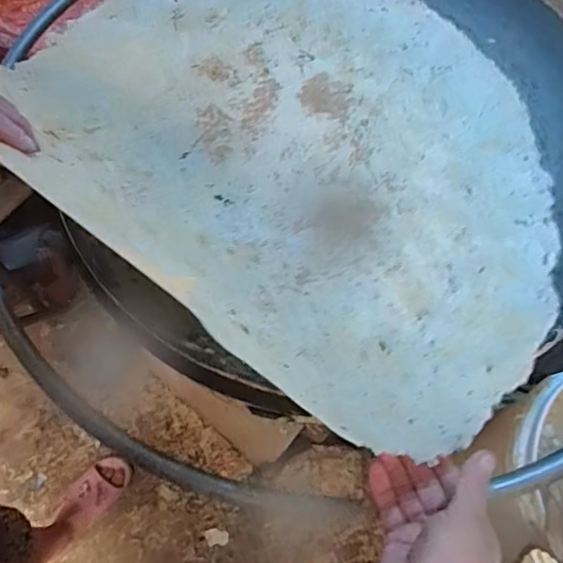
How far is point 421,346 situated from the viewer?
487 mm

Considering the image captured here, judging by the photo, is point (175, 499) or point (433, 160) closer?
point (433, 160)

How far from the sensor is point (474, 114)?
23.05 inches

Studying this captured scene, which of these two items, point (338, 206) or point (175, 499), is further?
point (175, 499)

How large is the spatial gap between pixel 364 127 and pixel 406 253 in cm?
15.3

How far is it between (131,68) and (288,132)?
0.20 metres

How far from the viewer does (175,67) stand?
0.58 metres

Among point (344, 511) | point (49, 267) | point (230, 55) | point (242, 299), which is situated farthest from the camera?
point (49, 267)

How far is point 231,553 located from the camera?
1.20 metres

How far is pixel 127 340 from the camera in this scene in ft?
4.28

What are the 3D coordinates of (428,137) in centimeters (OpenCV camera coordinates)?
(16.1, -16.0, 57.1)

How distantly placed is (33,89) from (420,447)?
1.697ft

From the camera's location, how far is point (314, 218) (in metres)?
0.53

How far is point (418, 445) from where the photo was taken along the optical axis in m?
0.41

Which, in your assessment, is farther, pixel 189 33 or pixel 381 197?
pixel 189 33

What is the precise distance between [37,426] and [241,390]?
999mm

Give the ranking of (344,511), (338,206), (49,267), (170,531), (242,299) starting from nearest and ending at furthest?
(242,299) < (338,206) < (344,511) < (170,531) < (49,267)

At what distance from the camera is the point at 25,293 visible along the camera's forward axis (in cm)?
131.5

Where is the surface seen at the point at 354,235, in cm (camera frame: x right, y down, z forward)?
(7.2, -4.8, 52.3)

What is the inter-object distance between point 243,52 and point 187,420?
0.93m

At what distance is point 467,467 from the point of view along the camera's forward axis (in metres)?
0.41

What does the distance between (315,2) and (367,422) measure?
1.676 feet

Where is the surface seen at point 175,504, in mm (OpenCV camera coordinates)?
(-243, 503, 1219)
